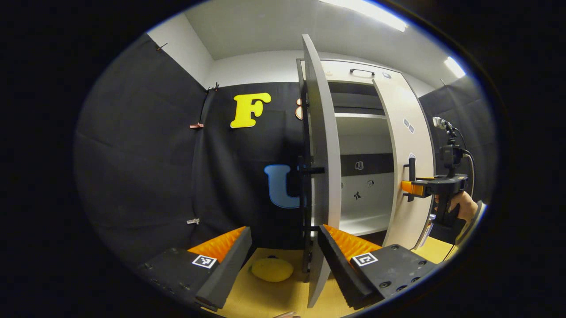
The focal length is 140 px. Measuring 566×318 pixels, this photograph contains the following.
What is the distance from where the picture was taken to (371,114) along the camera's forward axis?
666 mm

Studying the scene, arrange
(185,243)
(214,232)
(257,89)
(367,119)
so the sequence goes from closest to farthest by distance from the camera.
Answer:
1. (367,119)
2. (185,243)
3. (214,232)
4. (257,89)

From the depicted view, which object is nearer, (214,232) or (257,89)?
(214,232)

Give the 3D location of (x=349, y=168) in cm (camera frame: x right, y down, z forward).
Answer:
(34.3, 4.7, 65.4)

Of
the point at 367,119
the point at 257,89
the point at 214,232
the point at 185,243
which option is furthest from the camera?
the point at 257,89

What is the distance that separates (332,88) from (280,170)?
0.596 m

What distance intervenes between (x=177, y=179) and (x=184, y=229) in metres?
0.354

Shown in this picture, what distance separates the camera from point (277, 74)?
1.060 meters

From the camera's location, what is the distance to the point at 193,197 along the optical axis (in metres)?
0.777

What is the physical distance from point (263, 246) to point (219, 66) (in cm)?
199.5

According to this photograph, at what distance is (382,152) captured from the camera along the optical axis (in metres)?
0.638

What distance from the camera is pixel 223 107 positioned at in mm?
940

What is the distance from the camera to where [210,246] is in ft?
0.288

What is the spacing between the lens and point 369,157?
645 millimetres

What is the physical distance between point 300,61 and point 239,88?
684 millimetres

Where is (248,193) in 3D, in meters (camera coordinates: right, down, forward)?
(-0.207, 0.230, 0.831)

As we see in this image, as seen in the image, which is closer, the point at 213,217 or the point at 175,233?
the point at 175,233

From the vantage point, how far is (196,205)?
2.548 ft

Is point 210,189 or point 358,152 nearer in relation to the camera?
point 358,152

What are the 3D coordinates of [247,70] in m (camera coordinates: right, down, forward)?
(-0.336, -0.994, 1.087)

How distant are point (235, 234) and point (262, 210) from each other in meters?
0.744

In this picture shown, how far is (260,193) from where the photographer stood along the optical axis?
834mm

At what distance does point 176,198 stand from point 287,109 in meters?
0.975
